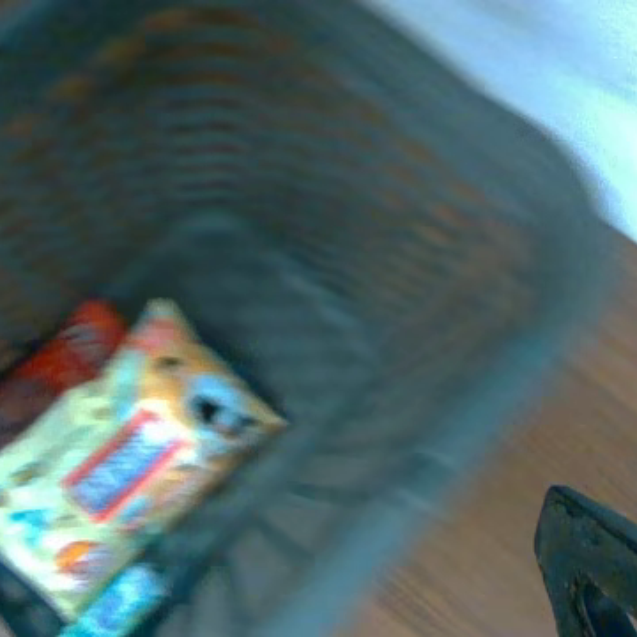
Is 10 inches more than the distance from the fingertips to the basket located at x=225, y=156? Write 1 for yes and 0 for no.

0

